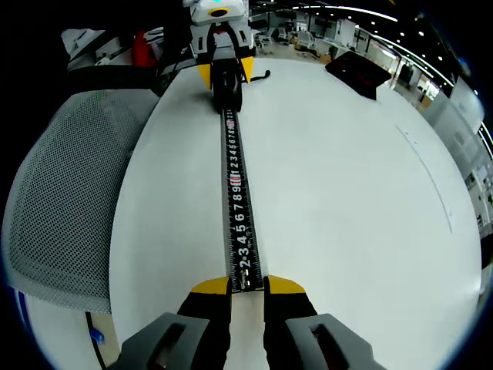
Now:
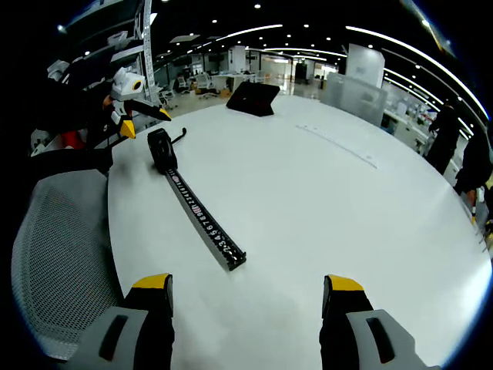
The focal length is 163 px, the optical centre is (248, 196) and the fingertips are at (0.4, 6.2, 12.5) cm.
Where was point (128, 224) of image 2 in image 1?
[152, 161]
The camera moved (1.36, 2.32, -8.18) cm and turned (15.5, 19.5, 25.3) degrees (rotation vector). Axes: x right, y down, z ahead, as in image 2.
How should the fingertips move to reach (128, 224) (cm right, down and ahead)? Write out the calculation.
In image 1: (152, 161)
Lens distortion: too large to triangulate
Depth by eye ≈ 21.4 cm
Right of the camera ≈ -19.9 cm
Down from the camera ≈ 4.7 cm
From the fingertips = (right, down, depth) − fingertips = (-19.9, 4.7, 21.4) − (0.4, 6.2, 12.5) = (-20.3, -1.5, 8.9) cm
Between the fingers? no
